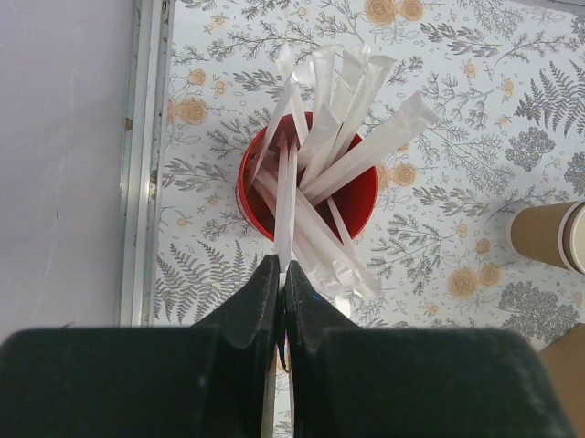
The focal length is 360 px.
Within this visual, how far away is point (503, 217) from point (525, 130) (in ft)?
0.390

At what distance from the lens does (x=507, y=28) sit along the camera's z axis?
45.6cm

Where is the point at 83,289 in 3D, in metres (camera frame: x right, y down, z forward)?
(-0.185, 0.062, 0.325)

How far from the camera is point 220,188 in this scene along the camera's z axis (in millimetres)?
407

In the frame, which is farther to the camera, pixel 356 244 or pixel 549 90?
pixel 549 90

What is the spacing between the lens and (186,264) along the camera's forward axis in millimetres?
405

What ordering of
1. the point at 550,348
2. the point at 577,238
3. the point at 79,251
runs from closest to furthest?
the point at 79,251
the point at 577,238
the point at 550,348

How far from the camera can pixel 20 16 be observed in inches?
8.35

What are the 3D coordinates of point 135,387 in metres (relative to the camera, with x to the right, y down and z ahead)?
(-0.013, 0.014, 0.030)

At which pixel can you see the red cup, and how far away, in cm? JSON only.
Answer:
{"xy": [362, 198], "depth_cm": 29.4}

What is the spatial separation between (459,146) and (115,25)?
0.419m

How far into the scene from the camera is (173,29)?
393 mm

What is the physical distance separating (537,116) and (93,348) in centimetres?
57.9

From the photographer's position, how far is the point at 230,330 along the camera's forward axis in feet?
0.243

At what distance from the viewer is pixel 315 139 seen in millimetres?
258

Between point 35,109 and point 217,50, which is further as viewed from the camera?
point 217,50

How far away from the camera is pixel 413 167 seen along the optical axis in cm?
44.2

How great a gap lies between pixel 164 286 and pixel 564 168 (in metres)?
0.537
